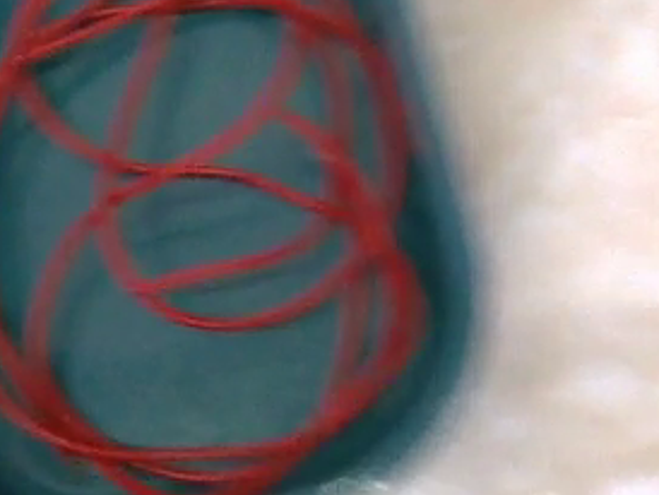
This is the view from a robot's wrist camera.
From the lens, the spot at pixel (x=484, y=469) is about 268 mm away.
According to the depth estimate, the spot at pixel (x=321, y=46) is 301 mm from the camera.
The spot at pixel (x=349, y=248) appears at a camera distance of 285 mm.
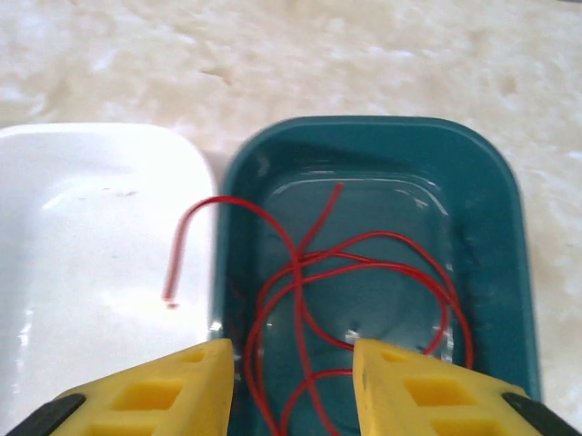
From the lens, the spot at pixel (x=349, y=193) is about 257 mm away.
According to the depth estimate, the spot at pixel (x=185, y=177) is 255 mm from the camera.
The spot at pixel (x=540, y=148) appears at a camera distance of 264 mm.
